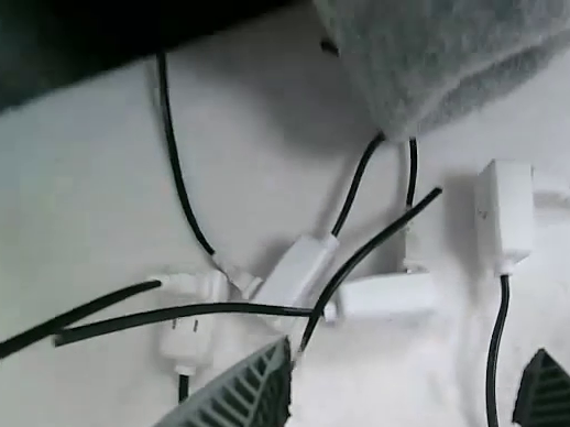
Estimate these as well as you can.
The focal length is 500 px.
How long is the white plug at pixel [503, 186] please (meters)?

0.058 metres.

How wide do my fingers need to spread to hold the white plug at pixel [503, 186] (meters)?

0.030 metres.

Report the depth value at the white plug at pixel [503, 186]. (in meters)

0.255 metres.

